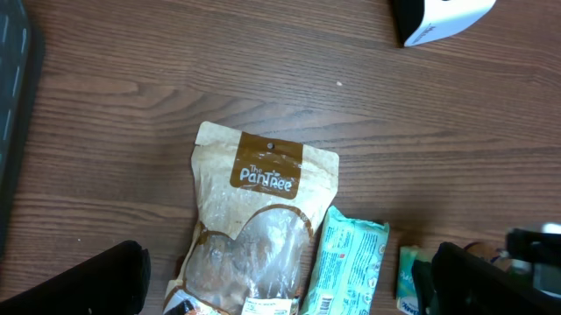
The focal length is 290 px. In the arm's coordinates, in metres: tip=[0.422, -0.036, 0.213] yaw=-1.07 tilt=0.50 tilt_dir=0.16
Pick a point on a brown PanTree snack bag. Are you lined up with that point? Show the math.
Brown PanTree snack bag: at (267, 178)
Spot straight below the gripper: (245, 194)
Offset right in the picture ~ 0.023 m
Offset up in the picture ~ 0.015 m
Picture right, in the arm's axes = (cos(yaw), sin(yaw)) = (cos(-1.07), sin(-1.07)) = (0.480, -0.877)
Picture up, in the arm's axes = (-sin(yaw), cos(yaw)) = (0.877, 0.480)
Move = offset right * picture right + offset up * picture up = 0.023 * (0.480, -0.877) + 0.015 * (0.877, 0.480) = (0.024, -0.013) m
Target = tip + move = (0.422, -0.036) + (0.024, -0.013) = (0.446, -0.049) m
Length of the move = sqrt(0.024**2 + (-0.013)**2) = 0.027 m
Lined up (within 0.02 m)? 0.027 >= 0.02, so no
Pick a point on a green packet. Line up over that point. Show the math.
Green packet: at (345, 272)
Spot straight below the gripper: (245, 194)
Offset right in the picture ~ 0.110 m
Offset up in the picture ~ -0.088 m
Picture right, in the arm's axes = (cos(yaw), sin(yaw)) = (cos(-1.07), sin(-1.07)) = (0.480, -0.877)
Picture up, in the arm's axes = (-sin(yaw), cos(yaw)) = (0.877, 0.480)
Move = offset right * picture right + offset up * picture up = 0.110 * (0.480, -0.877) + (-0.088) * (0.877, 0.480) = (-0.024, -0.139) m
Target = tip + move = (0.422, -0.036) + (-0.024, -0.139) = (0.398, -0.175) m
Length of the move = sqrt((-0.024)**2 + (-0.139)**2) = 0.141 m
Already lined up (within 0.02 m)? 0.141 >= 0.02, so no
